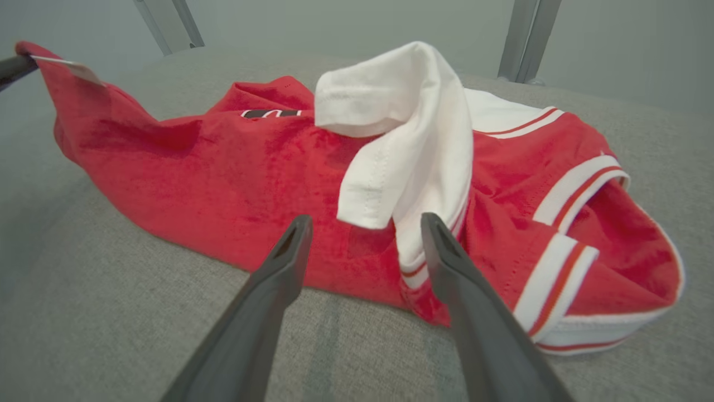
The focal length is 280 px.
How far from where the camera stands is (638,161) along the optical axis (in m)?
0.175

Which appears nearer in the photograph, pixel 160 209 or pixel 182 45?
pixel 160 209

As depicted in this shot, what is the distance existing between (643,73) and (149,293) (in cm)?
67.2

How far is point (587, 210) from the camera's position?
133mm

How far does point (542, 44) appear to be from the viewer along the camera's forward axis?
1.500ft

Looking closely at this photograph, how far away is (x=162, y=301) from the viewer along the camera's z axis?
148 millimetres

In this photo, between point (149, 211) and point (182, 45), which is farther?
point (182, 45)

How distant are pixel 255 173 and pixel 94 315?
120 millimetres

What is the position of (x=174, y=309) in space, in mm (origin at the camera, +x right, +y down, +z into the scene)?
(-97, 59, 143)

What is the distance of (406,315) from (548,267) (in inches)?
2.45

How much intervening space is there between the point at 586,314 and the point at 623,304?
0.013 meters

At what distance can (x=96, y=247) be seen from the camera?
7.16 inches

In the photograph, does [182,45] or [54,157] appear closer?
[54,157]

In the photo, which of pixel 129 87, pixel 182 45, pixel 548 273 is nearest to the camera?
pixel 548 273

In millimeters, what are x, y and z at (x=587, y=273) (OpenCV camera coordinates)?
(89, 29, 102)

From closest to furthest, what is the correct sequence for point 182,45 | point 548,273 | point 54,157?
1. point 548,273
2. point 54,157
3. point 182,45

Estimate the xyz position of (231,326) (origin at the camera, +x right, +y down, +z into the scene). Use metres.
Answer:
(-0.029, 0.029, 0.062)

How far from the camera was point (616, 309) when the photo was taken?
98mm

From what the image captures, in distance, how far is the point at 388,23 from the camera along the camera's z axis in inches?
20.46

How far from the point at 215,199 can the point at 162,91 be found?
0.956 ft

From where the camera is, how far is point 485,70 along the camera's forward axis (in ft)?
1.670

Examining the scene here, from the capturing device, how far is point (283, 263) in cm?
7.9

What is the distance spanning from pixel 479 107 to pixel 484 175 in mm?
85
